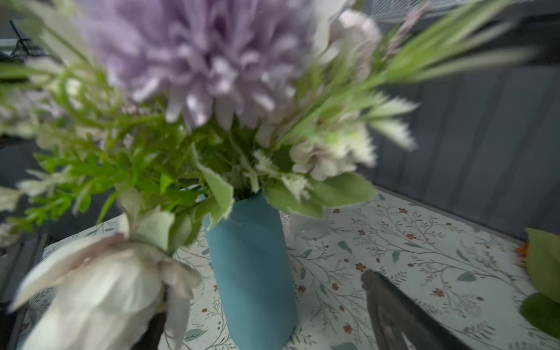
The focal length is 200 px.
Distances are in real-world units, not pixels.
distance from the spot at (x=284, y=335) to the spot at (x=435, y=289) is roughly 242 mm
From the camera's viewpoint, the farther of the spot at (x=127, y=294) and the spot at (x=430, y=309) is the spot at (x=430, y=309).
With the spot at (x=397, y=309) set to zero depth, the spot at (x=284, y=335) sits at 180 mm.
